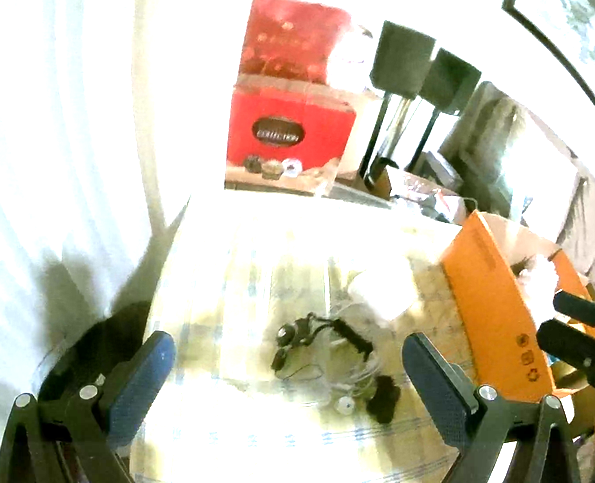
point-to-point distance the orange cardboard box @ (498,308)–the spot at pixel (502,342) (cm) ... 3.7
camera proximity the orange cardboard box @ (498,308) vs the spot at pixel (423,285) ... orange cardboard box @ (498,308)
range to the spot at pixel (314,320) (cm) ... 20.8
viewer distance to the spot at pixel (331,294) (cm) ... 27.4
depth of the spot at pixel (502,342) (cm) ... 21.0
